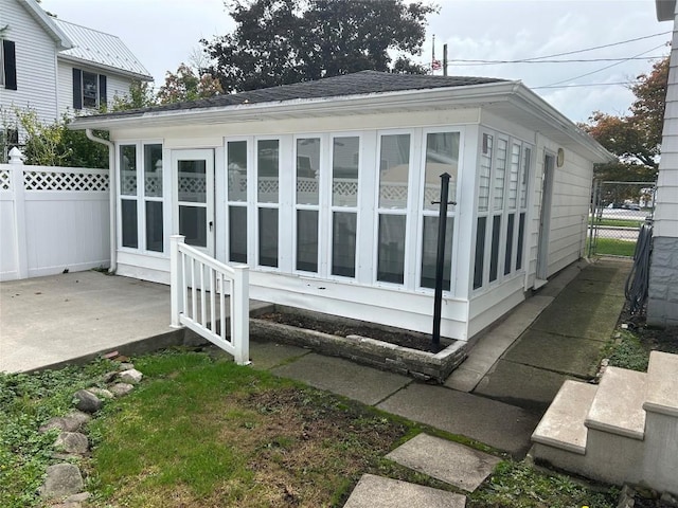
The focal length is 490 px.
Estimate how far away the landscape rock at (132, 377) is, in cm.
383.6
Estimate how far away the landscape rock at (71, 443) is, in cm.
280.9
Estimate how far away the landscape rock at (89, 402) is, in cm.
327.1
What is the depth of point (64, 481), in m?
2.45
